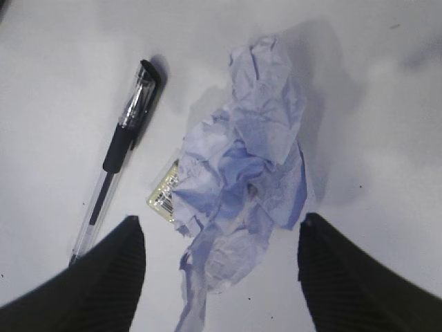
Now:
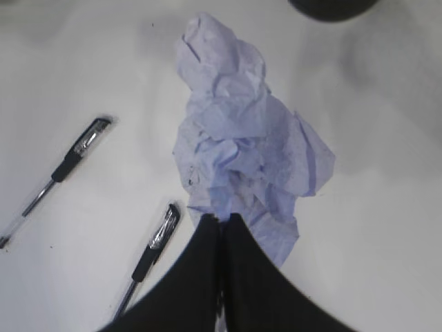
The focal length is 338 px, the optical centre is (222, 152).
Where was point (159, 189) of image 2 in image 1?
[125, 40]
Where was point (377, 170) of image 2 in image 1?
out of view
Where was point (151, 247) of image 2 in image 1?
[123, 126]
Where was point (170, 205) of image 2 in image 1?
[144, 63]
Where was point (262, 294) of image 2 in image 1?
on the gripper
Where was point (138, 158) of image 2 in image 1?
out of view
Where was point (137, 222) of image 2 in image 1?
[102, 93]
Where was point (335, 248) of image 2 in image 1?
[408, 116]
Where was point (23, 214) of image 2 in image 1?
out of view
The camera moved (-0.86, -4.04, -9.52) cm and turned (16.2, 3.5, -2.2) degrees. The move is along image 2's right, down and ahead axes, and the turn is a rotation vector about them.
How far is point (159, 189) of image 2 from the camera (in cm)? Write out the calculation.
Same point in image 1: (125, 40)
Lens distortion: small
Corrected for the turn = (125, 40) rotated by (-16.2, -3.5, 2.2) degrees = (110, 134)
Shift in y = 134 - 189 = -55 px
Pixels from centre = 134 - 152 = -18 px
Depth = (focal length × move down - pixels from centre × move ahead) / shift = (338 × (-4.04) - (-18) × (-9.52)) / (-55) = (-1365.52 - 171.36) / (-55) = -1536.88 / (-55) = 27.9 cm
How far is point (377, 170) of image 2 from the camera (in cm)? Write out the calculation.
Same point in image 1: out of view, so can't triangulate
Depth by eye ≈ 25.2 cm
